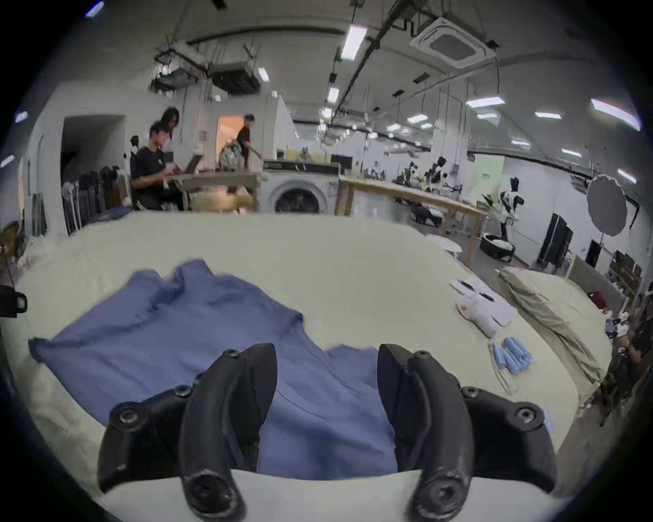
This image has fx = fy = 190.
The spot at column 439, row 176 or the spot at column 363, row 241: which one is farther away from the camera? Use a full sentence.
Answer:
Comparing the spot at column 363, row 241 and the spot at column 439, row 176, the more distant object is the spot at column 439, row 176.
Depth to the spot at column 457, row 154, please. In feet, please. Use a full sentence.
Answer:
From where the picture was taken, the spot at column 457, row 154 is about 15.7ft away.
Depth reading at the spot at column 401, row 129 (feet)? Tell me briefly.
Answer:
The depth of the spot at column 401, row 129 is 21.5ft.
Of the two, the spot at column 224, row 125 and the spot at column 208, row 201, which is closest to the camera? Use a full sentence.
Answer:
Depth-wise, of the spot at column 224, row 125 and the spot at column 208, row 201, the nearer is the spot at column 208, row 201.
